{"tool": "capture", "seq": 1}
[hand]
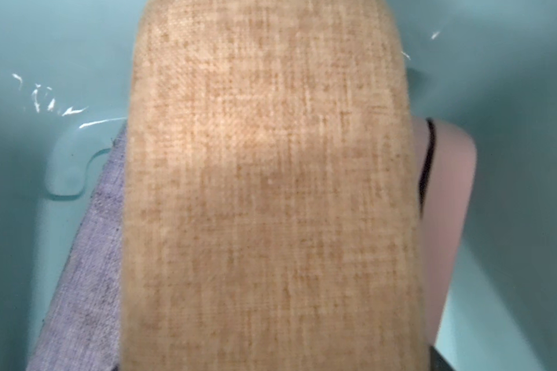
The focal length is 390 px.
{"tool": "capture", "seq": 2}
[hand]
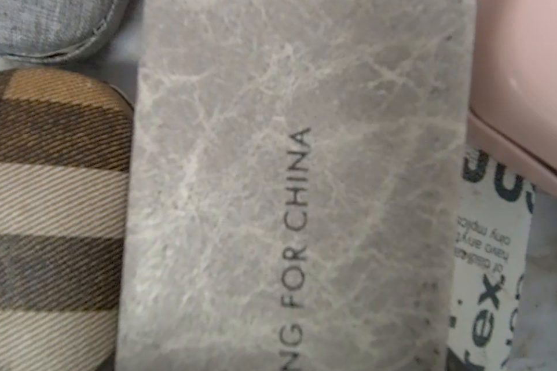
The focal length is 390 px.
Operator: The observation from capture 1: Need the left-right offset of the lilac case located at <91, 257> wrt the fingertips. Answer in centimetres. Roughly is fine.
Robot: 7 left
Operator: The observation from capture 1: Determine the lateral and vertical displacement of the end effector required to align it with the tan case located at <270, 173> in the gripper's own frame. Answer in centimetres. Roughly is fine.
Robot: 0 left, 5 up
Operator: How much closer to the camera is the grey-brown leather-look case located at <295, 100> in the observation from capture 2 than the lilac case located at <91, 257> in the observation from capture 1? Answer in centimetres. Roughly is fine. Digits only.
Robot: 7
